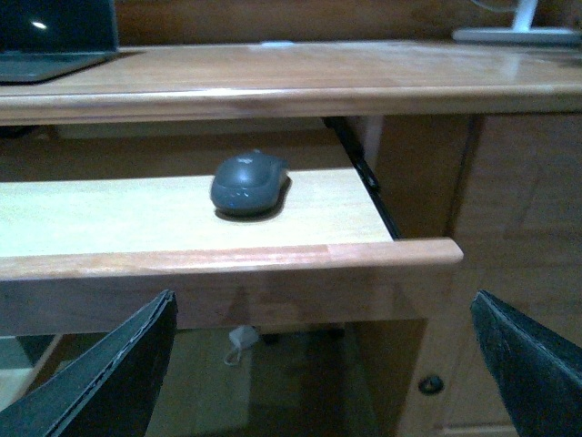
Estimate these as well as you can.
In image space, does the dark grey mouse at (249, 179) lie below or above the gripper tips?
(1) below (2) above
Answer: (2) above
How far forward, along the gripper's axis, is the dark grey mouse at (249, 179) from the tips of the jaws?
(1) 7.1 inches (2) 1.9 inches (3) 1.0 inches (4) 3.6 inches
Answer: (1) 7.1 inches
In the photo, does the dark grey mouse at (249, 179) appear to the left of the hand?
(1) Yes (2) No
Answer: (1) Yes
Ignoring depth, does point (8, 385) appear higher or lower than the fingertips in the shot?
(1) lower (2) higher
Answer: (1) lower
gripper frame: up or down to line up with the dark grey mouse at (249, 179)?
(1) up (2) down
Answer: (2) down
